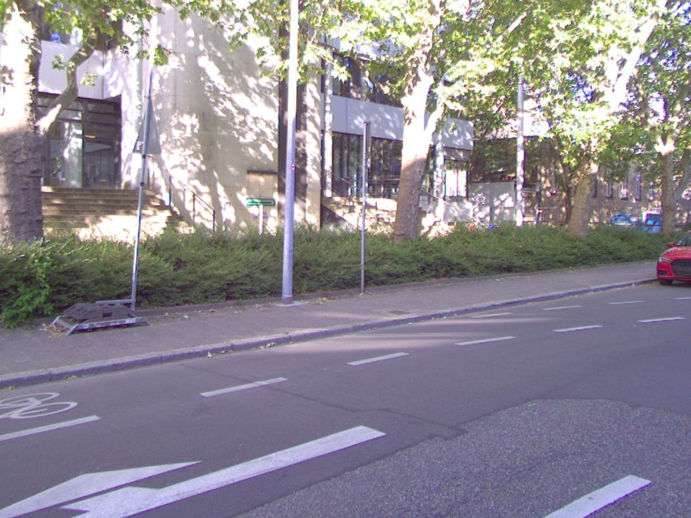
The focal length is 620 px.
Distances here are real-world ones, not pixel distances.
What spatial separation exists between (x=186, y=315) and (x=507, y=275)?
9527 mm

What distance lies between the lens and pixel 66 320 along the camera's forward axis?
763 cm

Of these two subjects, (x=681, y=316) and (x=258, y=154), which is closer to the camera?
(x=681, y=316)

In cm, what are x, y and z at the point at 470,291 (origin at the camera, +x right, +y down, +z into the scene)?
(247, 62, 1285)

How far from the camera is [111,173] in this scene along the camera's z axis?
77.2 feet

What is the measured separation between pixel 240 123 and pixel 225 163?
140cm

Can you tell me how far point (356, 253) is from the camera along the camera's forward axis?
12.9m

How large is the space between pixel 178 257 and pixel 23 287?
317 cm

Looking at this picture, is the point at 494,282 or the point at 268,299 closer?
the point at 268,299

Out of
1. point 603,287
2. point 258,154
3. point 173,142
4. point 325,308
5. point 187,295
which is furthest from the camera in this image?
point 258,154

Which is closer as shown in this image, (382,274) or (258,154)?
(382,274)

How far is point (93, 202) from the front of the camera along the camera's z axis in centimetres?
1591

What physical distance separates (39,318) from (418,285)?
25.6 ft

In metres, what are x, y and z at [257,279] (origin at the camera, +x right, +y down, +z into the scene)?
(-1.52, 0.34, 10.48)

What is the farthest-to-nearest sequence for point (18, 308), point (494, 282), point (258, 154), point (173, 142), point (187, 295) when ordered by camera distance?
point (258, 154) → point (173, 142) → point (494, 282) → point (187, 295) → point (18, 308)

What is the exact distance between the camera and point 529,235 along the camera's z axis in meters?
18.7

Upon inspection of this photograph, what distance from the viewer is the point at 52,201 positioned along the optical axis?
49.7 ft

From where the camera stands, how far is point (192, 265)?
9.95 meters

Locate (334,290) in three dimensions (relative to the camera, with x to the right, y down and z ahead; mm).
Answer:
(-232, 566, 11554)

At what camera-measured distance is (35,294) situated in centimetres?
762

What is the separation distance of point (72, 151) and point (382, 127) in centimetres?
1613

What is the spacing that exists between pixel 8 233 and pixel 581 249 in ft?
52.6

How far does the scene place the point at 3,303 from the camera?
7.48 meters
